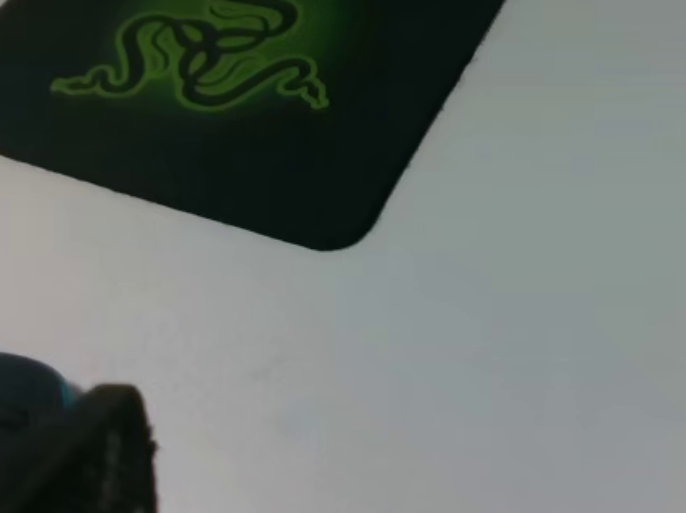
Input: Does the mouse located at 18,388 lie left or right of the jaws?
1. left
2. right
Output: 1. left
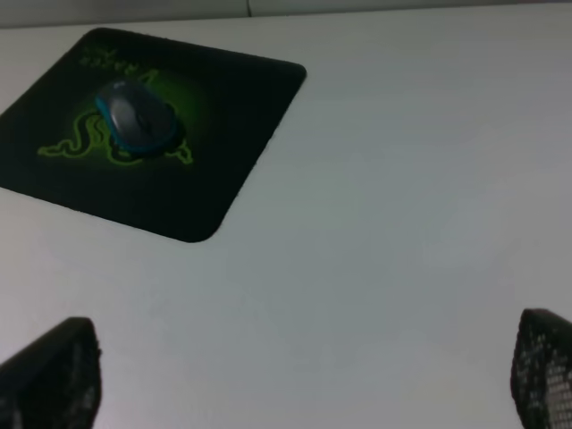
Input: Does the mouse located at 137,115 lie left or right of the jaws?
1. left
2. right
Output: 1. left
